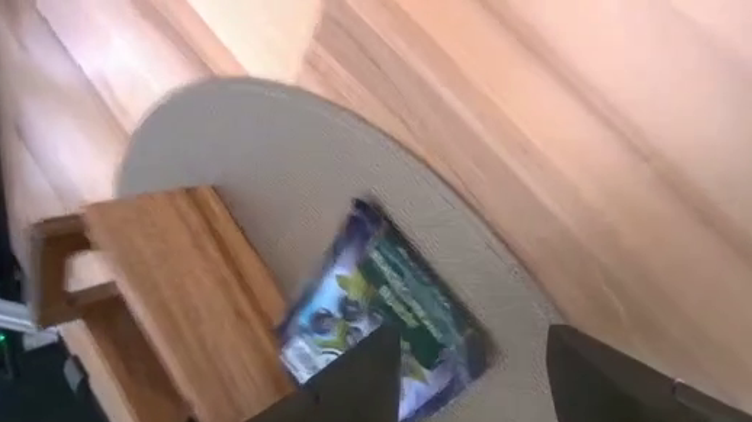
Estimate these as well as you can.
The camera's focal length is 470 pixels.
aim check on the wooden tray located at (163, 276), tolerance 0.05 m
Answer: No.
Give me the side offset to the dark blue-and-green tea packet located at (388, 313), measured from the fingertips. In metres, please.
Answer: About 0.025 m left.
What is the depth gap between the gripper fingertips and the dark blue-and-green tea packet located at (388, 313), along the approach direction only? In metres, please.
Answer: Approximately 0.036 m.
From the tips of the fingers, how far forward along the approach axis is the wooden tray located at (163, 276)? In metres, please.
Answer: Estimated 0.063 m.
